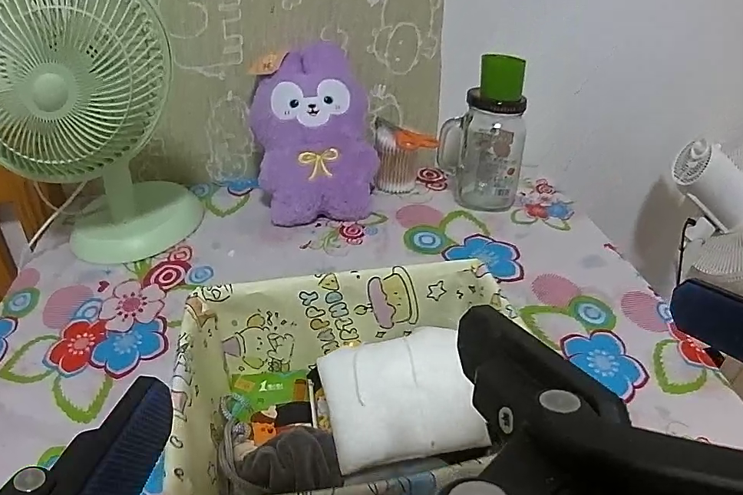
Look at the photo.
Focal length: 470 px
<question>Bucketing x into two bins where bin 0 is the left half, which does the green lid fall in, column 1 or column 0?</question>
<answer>column 1</answer>
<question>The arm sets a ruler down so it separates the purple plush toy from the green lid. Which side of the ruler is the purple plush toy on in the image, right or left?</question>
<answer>left</answer>
